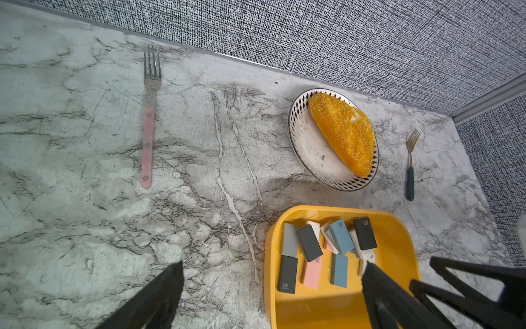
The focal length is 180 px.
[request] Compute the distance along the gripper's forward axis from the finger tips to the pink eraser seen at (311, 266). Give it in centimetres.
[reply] approximately 12.1 centimetres
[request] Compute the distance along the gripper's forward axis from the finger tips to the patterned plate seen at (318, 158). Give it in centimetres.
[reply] approximately 25.7 centimetres
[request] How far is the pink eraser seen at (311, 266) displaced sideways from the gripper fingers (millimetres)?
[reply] right 64 millimetres
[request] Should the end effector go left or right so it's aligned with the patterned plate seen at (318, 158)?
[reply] right
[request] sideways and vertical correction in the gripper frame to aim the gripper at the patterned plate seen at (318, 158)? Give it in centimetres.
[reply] right 9.5 centimetres, then down 5.5 centimetres
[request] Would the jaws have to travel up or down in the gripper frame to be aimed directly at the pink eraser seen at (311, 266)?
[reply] down
